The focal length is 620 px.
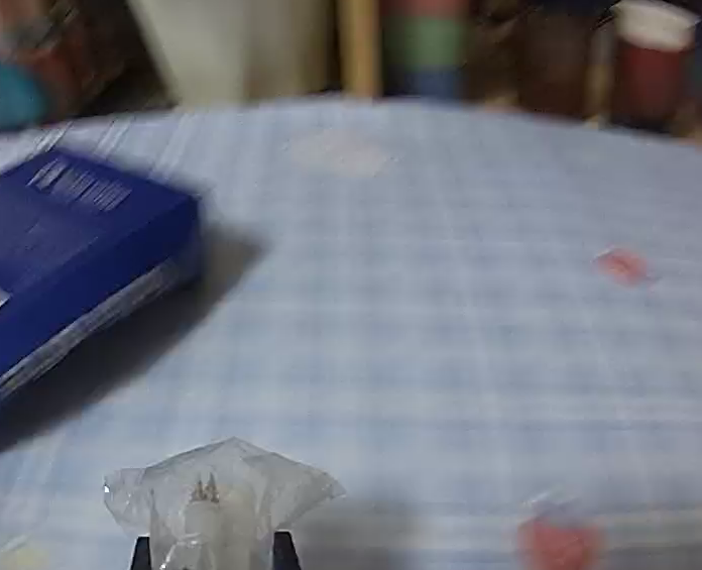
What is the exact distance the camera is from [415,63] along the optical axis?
17.75 inches

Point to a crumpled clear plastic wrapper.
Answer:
(211, 554)

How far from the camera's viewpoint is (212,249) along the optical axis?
0.28m

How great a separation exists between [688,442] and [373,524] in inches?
4.92

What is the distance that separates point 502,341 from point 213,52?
319 mm

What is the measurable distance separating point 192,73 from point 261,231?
0.731 feet

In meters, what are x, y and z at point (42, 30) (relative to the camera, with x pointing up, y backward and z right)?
(0.214, -0.423, -0.227)

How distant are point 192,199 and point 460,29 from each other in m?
0.31

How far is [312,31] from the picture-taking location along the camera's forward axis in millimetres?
462

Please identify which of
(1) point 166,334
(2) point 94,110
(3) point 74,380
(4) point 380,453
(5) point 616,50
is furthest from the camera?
(2) point 94,110

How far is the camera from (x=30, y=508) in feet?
0.56

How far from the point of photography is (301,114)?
0.42m

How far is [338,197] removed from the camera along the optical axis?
326 millimetres

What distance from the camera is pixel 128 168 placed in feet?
0.86

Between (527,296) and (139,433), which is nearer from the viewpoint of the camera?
(139,433)

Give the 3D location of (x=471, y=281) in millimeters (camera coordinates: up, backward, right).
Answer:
(3, -269, 53)

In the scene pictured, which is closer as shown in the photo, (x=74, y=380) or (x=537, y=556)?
(x=537, y=556)

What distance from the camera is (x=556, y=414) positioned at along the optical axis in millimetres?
211
